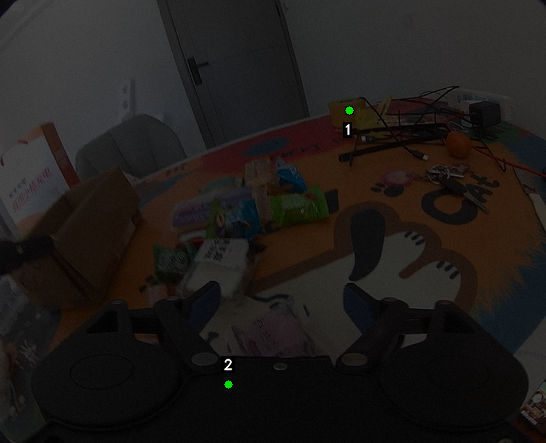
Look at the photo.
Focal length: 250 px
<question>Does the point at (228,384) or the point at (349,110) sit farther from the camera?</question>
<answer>point at (349,110)</answer>
